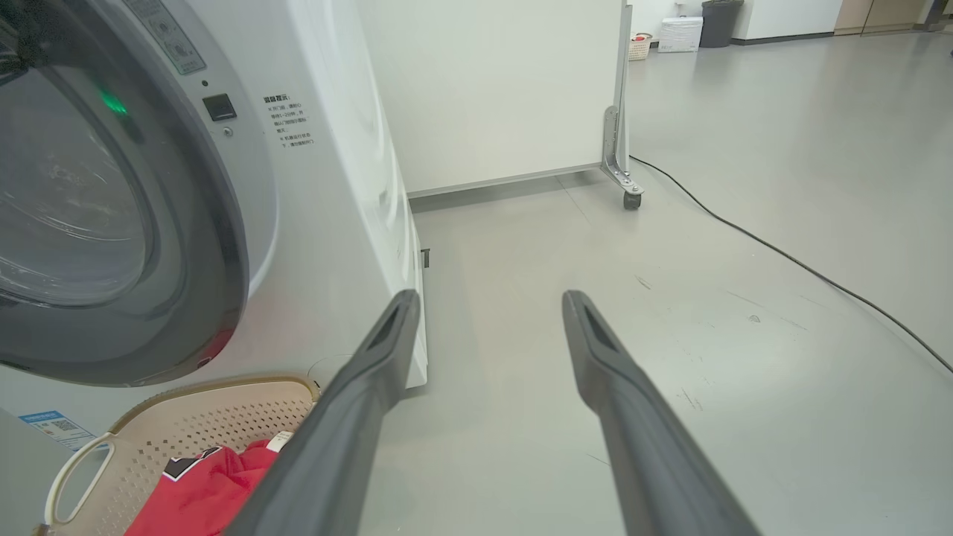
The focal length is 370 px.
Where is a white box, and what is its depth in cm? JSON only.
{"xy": [680, 38], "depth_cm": 262.1}
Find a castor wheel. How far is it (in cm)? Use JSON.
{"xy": [633, 198], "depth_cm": 89.8}
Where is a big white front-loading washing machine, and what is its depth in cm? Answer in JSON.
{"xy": [203, 86], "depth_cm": 29.2}
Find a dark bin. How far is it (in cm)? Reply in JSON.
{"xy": [719, 32], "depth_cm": 259.1}
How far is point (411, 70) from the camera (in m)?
0.819
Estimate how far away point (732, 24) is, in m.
2.563
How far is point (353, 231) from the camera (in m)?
0.377
